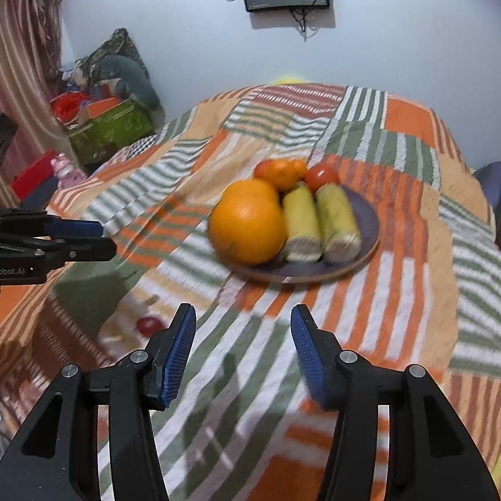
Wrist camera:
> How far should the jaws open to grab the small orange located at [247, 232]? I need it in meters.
Roughly 0.067 meters.
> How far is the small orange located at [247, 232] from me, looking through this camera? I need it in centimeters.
That's 18.8 centimeters.
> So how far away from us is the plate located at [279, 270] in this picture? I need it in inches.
Roughly 8.4 inches.
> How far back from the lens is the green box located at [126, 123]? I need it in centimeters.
125.1 centimeters.
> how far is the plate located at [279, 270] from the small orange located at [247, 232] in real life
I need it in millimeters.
The distance is about 50 millimeters.
